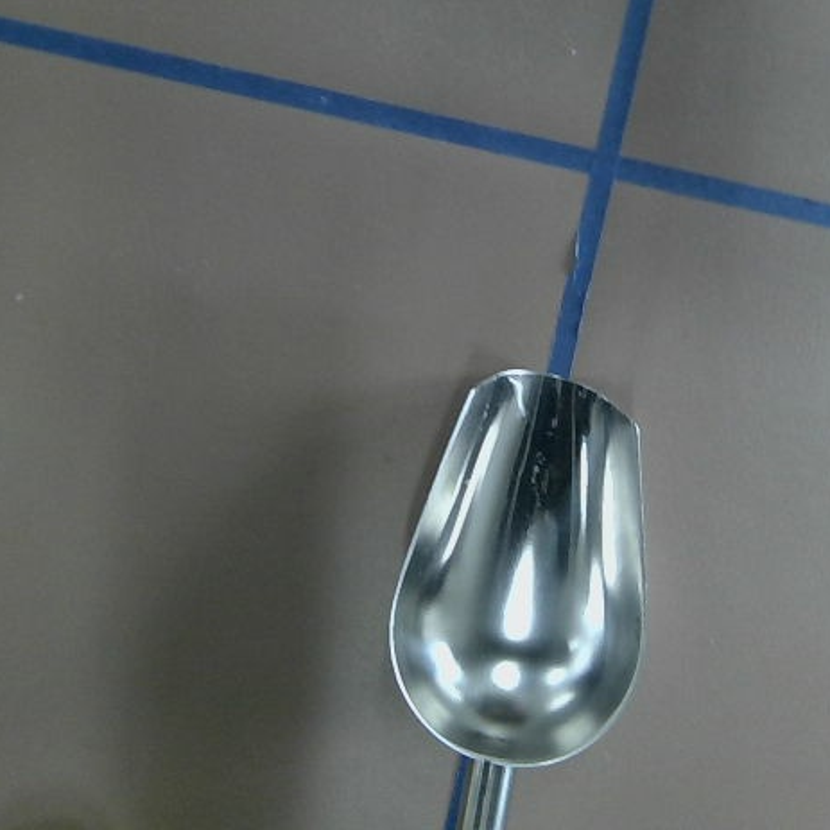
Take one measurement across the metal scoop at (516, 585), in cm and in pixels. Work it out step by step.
True size ≈ 15.1 cm
Edges: (516, 371), (516, 766)
Apparent size = 766 - 371 = 395 px
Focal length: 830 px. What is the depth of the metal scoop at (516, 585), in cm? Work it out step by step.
Distance = focal length * true size / apparent size = 830 * 15.1 / 395 = 31.7 cm
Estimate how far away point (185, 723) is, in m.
0.351
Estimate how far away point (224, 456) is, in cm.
34.6
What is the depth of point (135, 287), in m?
0.342
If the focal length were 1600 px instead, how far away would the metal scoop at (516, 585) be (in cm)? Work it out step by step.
Distance = focal length * true size / apparent size = 1600 * 15.1 / 395 = 61.2 cm
